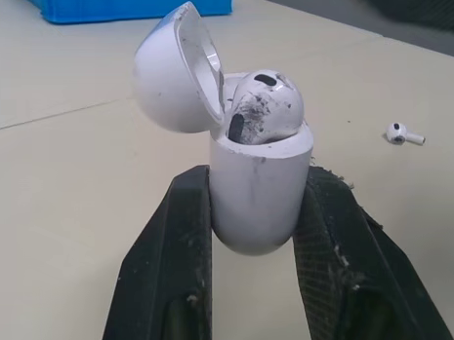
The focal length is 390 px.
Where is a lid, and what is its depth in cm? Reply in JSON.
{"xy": [177, 77], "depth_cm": 6.6}
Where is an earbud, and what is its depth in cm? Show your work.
Position in the image: (268, 104)
Edge pixels: (265, 70), (265, 142)
Size in pixels = 142 - 70 = 72 px
True size ≈ 1.4 cm
Depth = focal length × true size / size in pixels = 390 × 1.4 / 72 = 7.6 cm
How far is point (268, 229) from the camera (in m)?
0.076
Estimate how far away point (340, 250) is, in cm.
6.3
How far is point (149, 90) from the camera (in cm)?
6.8
